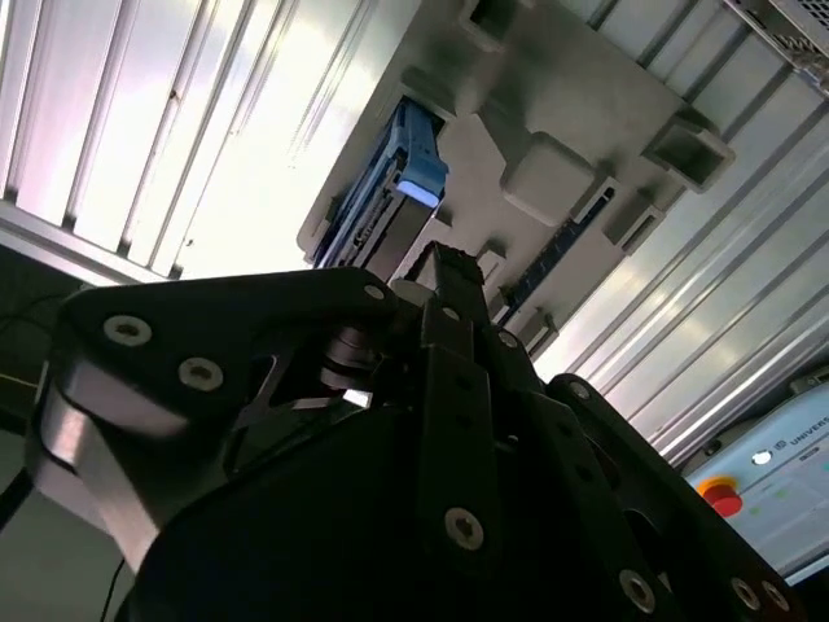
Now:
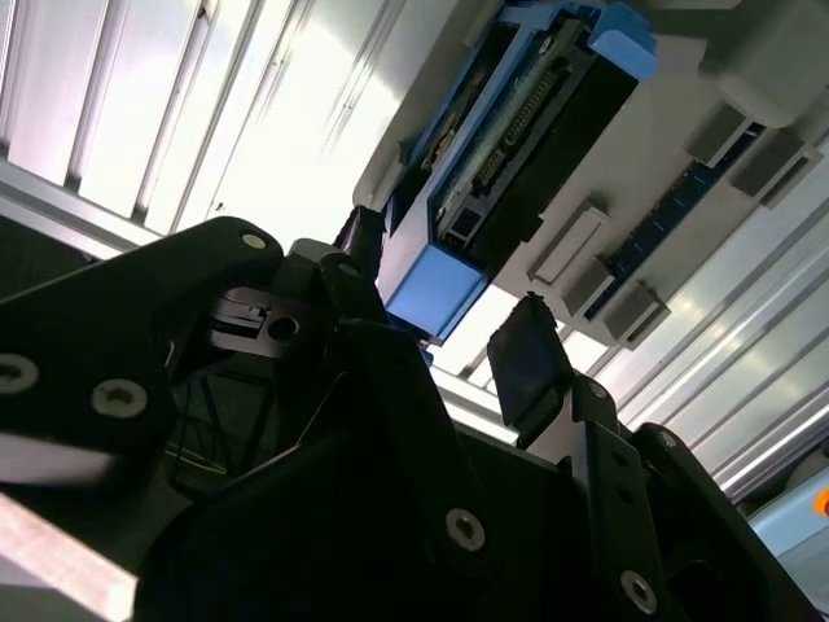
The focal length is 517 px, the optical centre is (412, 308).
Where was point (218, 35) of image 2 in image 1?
[185, 112]
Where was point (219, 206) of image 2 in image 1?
[189, 242]
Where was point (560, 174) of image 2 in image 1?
[395, 259]
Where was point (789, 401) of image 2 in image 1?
[676, 407]
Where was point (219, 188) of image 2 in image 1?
[189, 227]
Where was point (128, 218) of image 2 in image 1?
[115, 251]
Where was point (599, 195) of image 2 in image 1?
[496, 240]
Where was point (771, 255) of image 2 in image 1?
[647, 288]
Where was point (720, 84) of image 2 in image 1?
[507, 199]
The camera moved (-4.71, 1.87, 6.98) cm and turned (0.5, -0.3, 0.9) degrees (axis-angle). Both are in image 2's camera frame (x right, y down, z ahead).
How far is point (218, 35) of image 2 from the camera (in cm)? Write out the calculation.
In image 1: (185, 112)
Lens distortion: small
Corrected for the turn = (185, 112) rotated by (-0.5, 0.3, -0.9) degrees = (186, 121)
Shift in y = 121 - 35 = 86 px
Pixels from centre = 121 - 308 = -187 px
Depth = (focal length * move down - pixels from centre * move ahead) / shift = (517 * 1.87 - (-187) * 6.98) / 86 = (966.79 - (-1305.26)) / 86 = 2272.05 / 86 = 26.4 cm
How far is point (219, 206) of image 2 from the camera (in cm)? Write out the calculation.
In image 1: (189, 242)
Lens distortion: small
Corrected for the turn = (189, 242) rotated by (-0.5, 0.3, -0.9) degrees = (191, 250)
Shift in y = 250 - 206 = 44 px
Pixels from centre = 250 - 308 = -58 px
Depth = (focal length * move down - pixels from centre * move ahead) / shift = (517 * 1.87 - (-58) * 6.98) / 44 = (966.79 - (-404.84)) / 44 = 1371.63 / 44 = 31.2 cm
